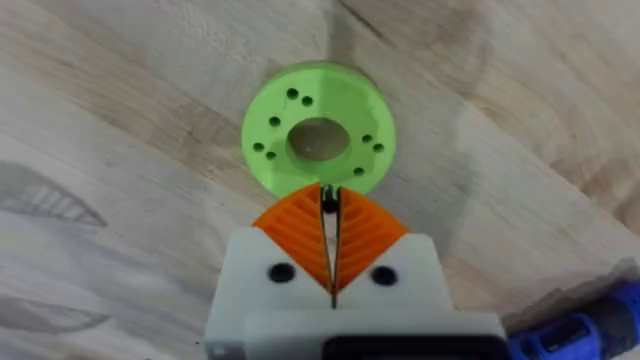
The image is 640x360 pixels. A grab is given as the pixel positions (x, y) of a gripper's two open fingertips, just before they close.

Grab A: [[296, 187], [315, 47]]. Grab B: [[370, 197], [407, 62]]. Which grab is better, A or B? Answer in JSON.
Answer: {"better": "A", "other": "slips"}

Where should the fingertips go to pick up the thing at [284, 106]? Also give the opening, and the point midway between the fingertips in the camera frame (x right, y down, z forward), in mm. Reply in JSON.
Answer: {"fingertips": [[297, 44], [319, 184]], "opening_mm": 89, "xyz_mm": [-9, -31, 216]}

